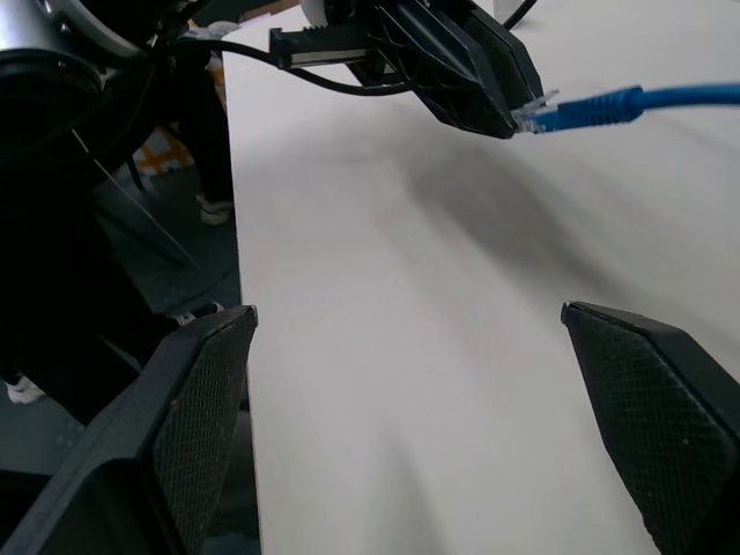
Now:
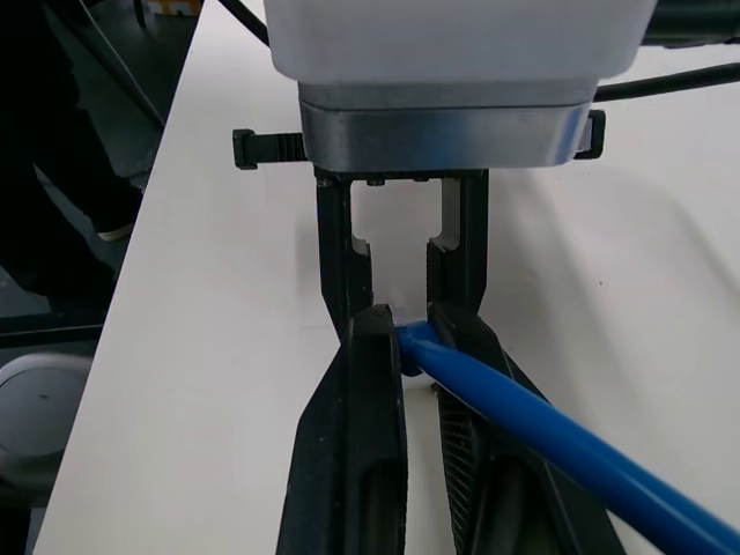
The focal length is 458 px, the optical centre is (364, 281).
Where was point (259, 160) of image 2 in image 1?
moved
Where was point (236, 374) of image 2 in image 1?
[326, 310]
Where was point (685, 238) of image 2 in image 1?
[601, 135]
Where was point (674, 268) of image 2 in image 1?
[600, 154]
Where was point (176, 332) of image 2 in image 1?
[275, 303]
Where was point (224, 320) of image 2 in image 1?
[306, 285]
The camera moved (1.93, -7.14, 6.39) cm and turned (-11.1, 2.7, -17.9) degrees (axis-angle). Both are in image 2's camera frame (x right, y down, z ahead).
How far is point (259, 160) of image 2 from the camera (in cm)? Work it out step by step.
Same point in image 1: it moved, so can't triangulate
Estimated depth ≈ 14.2 cm
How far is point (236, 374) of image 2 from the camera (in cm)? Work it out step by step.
Same point in image 1: (326, 310)
Lens distortion: small
Corrected for the turn = (326, 310) rotated by (11.1, -2.7, 17.9) degrees = (311, 205)
Disparity in y = 205 - 374 = -169 px
Pixels from centre = 205 - 281 = -76 px
Depth = (focal length * move down - pixels from centre * move ahead) / disparity = (458 * (-7.14) - (-76) * 6.39) / (-169) = (-3270.12 - (-485.64)) / (-169) = -2784.48 / (-169) = 16.5 cm
